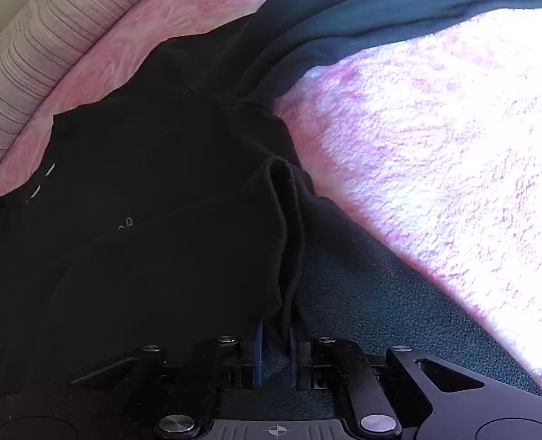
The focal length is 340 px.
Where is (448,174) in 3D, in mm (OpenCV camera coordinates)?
(100, -27, 175)

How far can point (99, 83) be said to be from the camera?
1.235 ft

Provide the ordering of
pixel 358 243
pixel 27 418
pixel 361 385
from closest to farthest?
pixel 27 418 < pixel 361 385 < pixel 358 243

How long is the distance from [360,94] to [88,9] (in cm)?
44.6

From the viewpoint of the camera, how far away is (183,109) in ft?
0.92

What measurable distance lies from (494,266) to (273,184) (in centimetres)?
12.4

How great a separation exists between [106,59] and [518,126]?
47.2 cm

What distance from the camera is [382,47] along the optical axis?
22.8 cm

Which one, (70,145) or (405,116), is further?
(70,145)

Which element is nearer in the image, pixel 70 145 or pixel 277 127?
pixel 277 127

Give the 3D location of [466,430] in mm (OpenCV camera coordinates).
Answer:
(37, 39, 47)

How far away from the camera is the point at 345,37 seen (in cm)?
23.7

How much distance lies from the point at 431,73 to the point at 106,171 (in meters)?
0.28

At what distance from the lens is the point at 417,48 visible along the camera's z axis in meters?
0.21

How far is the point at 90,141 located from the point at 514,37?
40.4 cm

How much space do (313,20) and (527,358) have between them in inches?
10.69

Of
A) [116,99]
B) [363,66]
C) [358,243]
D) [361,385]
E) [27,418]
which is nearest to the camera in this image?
[27,418]

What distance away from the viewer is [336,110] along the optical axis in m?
0.22

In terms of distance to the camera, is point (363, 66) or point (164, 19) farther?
point (164, 19)

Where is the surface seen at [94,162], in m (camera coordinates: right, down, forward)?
(-0.175, -0.060, 0.306)

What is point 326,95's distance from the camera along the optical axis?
0.23 metres

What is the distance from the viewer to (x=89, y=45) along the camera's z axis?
43.9 centimetres

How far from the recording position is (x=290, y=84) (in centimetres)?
24.6
